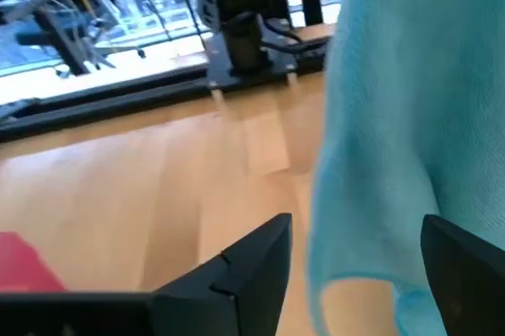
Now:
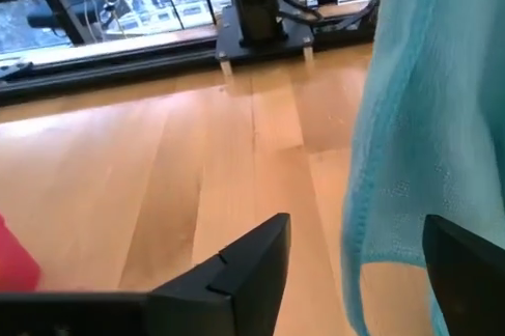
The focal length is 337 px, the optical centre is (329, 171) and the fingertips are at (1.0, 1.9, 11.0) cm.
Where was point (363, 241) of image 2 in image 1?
[326, 262]
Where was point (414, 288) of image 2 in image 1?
[376, 300]
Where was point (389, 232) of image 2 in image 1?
[350, 253]
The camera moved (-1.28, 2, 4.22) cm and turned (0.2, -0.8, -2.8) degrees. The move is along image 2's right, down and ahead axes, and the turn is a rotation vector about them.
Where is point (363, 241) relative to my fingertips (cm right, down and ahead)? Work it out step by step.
In image 1: (326, 262)
Lens distortion: small
Corrected for the turn = (326, 262) rotated by (-0.2, 0.8, 2.8) degrees = (326, 263)
Disparity in x = 326 - 363 = -37 px
Pixels from centre = 326 - 329 = -3 px
Depth = (focal length * move right - pixels from centre * move ahead) / disparity = (337 * (-1.28) - (-3) * 4.22) / (-37) = (-431.36 - (-12.66)) / (-37) = -418.7 / (-37) = 11.3 cm
Right of the camera = (x - centre x) * depth / focal length = (363 - 329) * 11.3 / 337 = 1.1 cm
Down from the camera = (y - centre y) * depth / focal length = (241 - 171) * 11.3 / 337 = 2.3 cm
From the fingertips = (right, down, depth) - fingertips = (1.1, 2.3, 11.3) - (1.0, 1.9, 11.0) = (0.1, 0.4, 0.3) cm
Would the fingertips close on that exact spot? yes
